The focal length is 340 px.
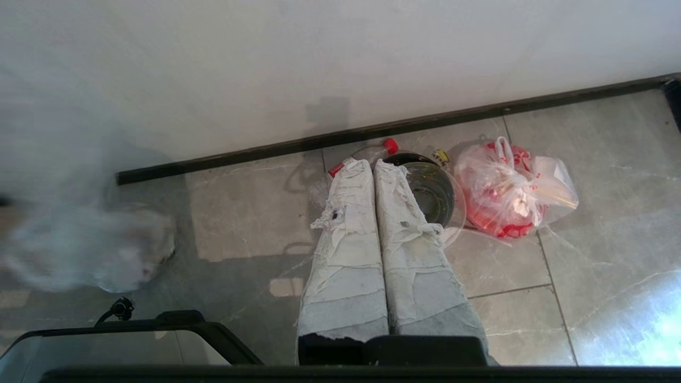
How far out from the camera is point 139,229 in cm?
68.6

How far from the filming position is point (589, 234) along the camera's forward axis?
68.5cm

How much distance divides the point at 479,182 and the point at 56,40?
63.5 cm

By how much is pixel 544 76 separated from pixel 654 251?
0.410 metres

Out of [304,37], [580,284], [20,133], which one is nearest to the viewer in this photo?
[304,37]

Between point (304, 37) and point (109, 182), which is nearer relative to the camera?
point (304, 37)

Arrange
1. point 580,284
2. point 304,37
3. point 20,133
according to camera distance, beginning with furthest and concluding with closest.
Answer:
point 580,284 > point 20,133 > point 304,37

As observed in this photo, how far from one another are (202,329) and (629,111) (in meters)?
0.939

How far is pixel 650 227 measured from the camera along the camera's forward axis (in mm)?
683

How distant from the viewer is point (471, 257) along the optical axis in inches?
26.86

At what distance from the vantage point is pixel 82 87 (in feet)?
1.487

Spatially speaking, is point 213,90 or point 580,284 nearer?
point 213,90

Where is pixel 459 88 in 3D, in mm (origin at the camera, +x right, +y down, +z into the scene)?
(218, -197, 636)

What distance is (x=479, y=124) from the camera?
2.480ft

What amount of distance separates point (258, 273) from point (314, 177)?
0.231 m

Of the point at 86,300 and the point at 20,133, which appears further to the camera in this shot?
the point at 86,300

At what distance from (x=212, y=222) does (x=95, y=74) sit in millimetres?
371

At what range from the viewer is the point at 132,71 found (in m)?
0.440

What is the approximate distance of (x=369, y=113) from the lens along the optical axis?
67.4 centimetres

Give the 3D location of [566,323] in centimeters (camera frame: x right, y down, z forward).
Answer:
(42.5, 24.2, 64.4)

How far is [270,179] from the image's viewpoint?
753 mm

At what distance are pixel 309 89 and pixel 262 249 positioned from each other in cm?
34.6

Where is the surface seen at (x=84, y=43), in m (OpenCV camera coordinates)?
(-0.289, -0.171, 0.383)
